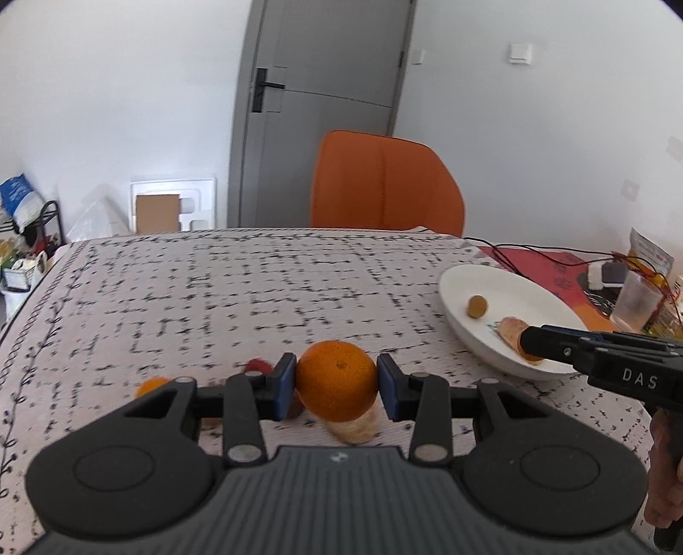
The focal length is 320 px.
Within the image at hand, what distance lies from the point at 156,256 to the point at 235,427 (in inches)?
14.50

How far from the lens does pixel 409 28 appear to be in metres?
1.346

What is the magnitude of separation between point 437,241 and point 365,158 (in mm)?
335

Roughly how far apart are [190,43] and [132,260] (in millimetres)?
1429

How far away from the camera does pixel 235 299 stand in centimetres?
31.0

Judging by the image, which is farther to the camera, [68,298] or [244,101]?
[244,101]

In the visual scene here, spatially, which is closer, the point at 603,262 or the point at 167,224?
the point at 603,262

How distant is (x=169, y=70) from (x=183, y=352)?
157.2 centimetres

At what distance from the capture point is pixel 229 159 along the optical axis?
4.842 feet

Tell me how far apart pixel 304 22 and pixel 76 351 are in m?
1.706

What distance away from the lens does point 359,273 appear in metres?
0.400

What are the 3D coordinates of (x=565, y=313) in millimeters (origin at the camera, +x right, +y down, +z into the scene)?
(293, 35, 337)

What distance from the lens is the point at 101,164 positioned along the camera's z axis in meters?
1.209

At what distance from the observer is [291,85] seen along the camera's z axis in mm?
1369

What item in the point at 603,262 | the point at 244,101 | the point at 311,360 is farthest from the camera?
the point at 244,101

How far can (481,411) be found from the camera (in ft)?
0.272

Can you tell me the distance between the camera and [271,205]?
5.480 feet

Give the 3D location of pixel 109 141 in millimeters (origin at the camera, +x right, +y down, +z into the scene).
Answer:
(-1162, -729, 1171)

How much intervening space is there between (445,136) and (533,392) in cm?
133.1

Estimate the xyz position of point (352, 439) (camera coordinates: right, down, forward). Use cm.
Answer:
(0.8, 10.1, 19.5)

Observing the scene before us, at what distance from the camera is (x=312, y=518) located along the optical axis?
0.140 feet

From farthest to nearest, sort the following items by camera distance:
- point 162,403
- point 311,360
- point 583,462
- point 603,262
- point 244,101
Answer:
point 244,101 → point 603,262 → point 311,360 → point 162,403 → point 583,462
